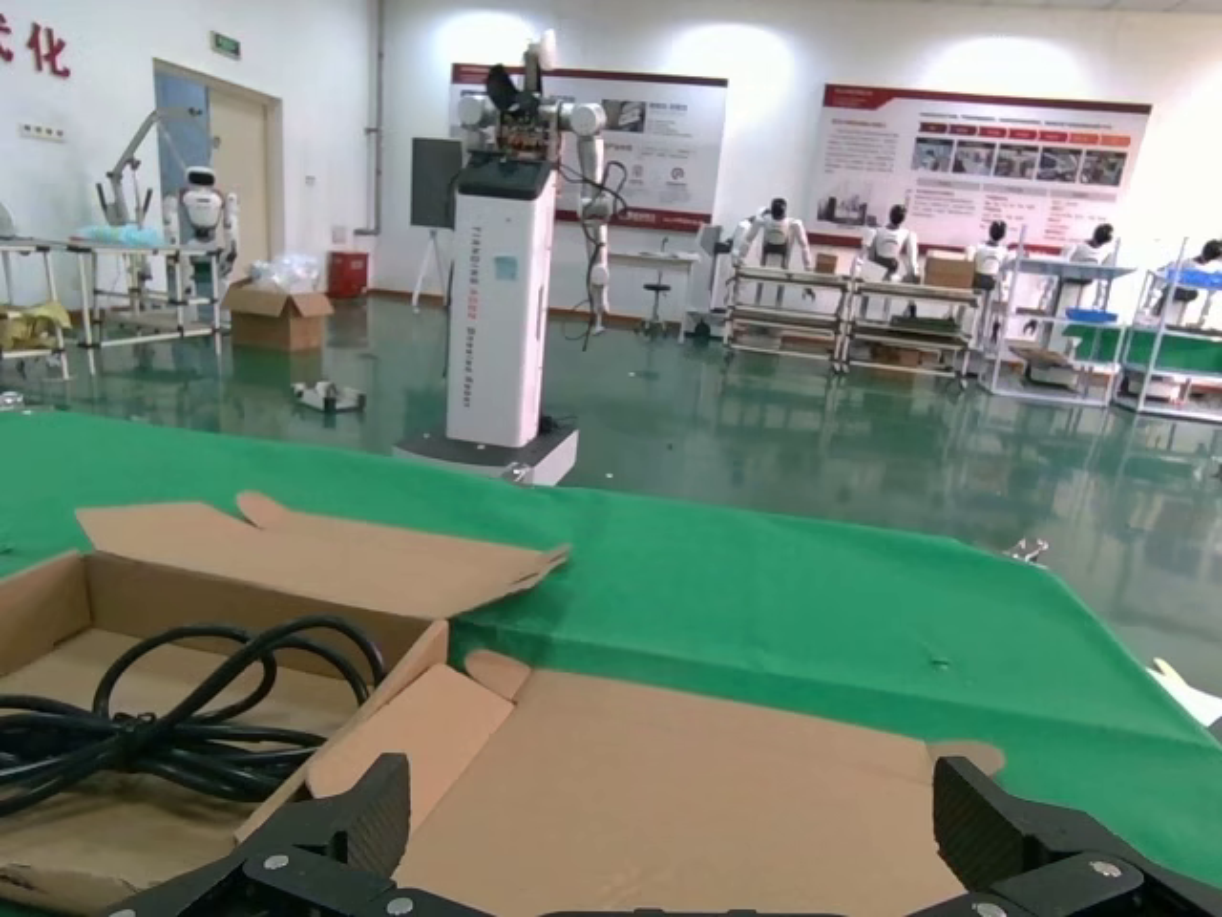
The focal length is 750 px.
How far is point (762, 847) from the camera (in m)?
0.335
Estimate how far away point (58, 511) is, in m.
0.637
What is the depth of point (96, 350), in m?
4.598
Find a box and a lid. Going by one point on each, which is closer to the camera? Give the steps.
Box: at (273, 319), depth ≈ 522.9 cm
Lid: at (379, 568), depth ≈ 55.0 cm
Compare the depths: 55.0 < 522.9
Closer to the camera: lid
